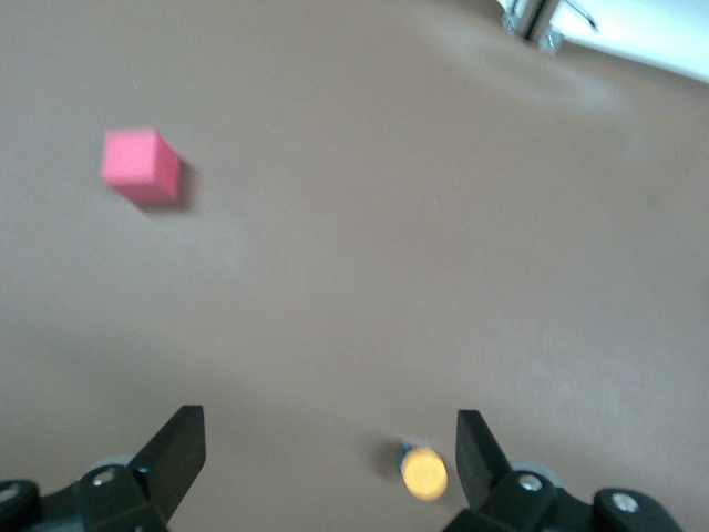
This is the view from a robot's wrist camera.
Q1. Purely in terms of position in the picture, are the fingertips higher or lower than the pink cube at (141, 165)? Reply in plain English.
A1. The fingertips are lower in the picture.

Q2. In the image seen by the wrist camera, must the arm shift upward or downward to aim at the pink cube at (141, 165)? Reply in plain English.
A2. To point straight at the pink cube at (141, 165), the robot's hand shifts in its camera picture up.

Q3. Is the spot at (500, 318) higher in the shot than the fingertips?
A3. Yes.

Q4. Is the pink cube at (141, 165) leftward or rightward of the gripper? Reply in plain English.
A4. To grasp the pink cube at (141, 165), the jaws have to slide left.

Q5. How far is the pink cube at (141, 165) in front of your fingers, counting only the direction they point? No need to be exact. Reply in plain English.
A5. Projected onto the approach axis, the distance from the fingertips to the pink cube at (141, 165) comes to 0.33 m.

